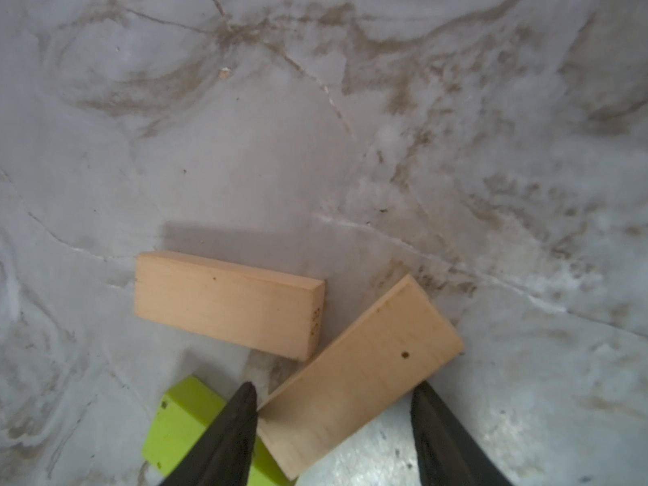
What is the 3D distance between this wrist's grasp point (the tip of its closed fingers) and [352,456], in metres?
0.030

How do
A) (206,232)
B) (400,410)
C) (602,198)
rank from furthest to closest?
1. (206,232)
2. (400,410)
3. (602,198)

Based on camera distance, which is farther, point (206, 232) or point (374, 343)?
point (206, 232)

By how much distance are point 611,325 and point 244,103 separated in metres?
0.146

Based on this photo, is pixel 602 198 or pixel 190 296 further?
pixel 190 296

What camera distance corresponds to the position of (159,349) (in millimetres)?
129

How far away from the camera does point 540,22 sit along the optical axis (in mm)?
81

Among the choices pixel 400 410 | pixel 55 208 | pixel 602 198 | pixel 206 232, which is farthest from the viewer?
pixel 55 208

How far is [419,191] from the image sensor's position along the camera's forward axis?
0.094 metres

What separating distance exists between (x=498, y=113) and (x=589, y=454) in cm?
10.5

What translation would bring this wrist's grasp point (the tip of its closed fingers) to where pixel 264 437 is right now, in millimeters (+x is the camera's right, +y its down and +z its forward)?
(-24, 15, 4)

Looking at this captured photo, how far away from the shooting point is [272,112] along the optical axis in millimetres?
108

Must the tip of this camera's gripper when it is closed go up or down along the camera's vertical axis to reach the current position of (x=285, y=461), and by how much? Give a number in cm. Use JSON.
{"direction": "down", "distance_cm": 2.2}

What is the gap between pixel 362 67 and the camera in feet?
0.320

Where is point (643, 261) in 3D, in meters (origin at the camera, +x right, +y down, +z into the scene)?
(0.094, 0.005, 0.076)

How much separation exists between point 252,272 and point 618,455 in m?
0.129

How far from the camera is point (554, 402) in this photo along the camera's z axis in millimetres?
84

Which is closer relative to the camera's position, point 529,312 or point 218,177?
point 529,312

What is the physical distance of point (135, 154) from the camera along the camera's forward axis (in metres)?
0.128

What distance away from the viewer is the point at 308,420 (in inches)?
3.70

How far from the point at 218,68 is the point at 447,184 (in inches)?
3.98

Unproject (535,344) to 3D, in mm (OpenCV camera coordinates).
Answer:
(69, 31, 85)

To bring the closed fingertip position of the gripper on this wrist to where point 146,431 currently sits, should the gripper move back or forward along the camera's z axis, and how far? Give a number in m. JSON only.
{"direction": "forward", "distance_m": 0.038}

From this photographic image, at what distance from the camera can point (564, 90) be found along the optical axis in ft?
0.263

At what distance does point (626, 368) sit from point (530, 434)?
0.034 metres

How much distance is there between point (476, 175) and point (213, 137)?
0.102m

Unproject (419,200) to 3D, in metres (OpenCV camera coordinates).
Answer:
(0.033, -0.014, 0.094)
